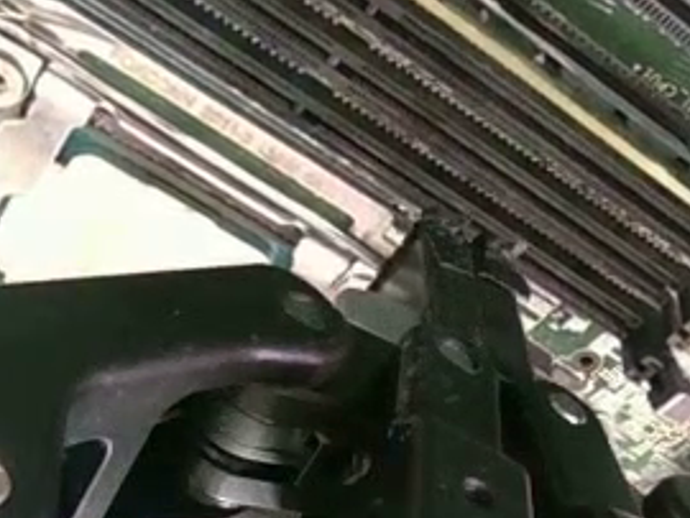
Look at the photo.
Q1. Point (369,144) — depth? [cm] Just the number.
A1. 16.4

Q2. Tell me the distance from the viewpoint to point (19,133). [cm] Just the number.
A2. 16.7

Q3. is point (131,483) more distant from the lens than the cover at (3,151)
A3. no

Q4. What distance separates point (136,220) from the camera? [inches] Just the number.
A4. 6.8

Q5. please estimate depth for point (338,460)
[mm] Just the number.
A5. 112

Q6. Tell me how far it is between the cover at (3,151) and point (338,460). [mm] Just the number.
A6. 89

